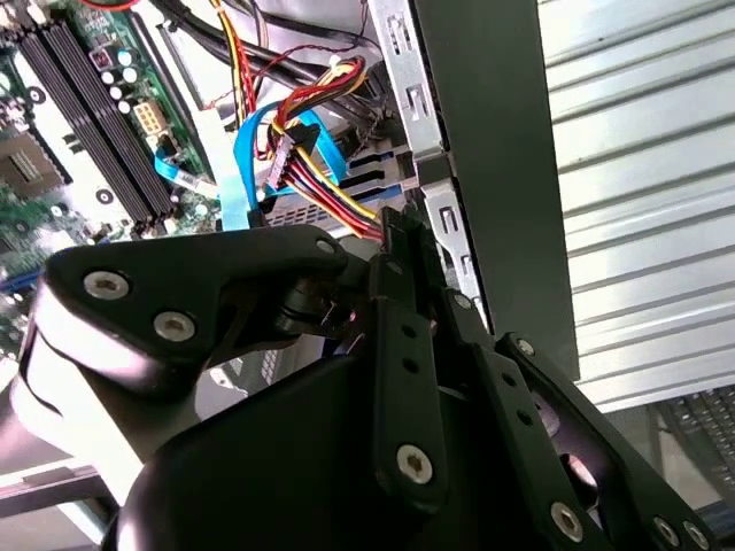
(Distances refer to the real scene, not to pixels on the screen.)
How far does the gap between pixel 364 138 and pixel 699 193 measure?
27.8 cm

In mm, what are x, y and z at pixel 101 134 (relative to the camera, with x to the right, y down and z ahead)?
(-177, -93, 302)

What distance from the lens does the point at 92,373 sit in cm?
6.8

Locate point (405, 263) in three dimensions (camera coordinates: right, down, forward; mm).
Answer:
(12, -3, 133)

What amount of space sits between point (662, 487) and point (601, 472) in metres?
0.01

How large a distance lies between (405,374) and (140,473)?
4.4 cm

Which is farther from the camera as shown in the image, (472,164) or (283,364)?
(283,364)

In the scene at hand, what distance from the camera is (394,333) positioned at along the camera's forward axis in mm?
91

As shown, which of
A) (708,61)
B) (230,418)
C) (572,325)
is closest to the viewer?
(230,418)

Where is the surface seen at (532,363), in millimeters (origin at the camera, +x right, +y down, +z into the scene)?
(42, 23, 114)

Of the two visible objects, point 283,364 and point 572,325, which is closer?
point 572,325

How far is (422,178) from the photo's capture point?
17.0 centimetres

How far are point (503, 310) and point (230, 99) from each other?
228 mm

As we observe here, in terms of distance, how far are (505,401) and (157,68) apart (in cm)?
30.4

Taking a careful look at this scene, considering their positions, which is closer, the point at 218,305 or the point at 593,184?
the point at 218,305

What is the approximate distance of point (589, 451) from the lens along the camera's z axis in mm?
98

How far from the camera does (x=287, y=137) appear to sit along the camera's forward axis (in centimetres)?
15.3

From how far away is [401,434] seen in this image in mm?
68

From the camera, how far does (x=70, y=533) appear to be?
548 millimetres

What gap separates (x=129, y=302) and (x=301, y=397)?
1.23 inches

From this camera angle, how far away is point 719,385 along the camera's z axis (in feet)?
1.54

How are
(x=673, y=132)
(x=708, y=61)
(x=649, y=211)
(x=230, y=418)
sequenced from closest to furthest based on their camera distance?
1. (x=230, y=418)
2. (x=708, y=61)
3. (x=673, y=132)
4. (x=649, y=211)

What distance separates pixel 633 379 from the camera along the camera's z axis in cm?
46.6
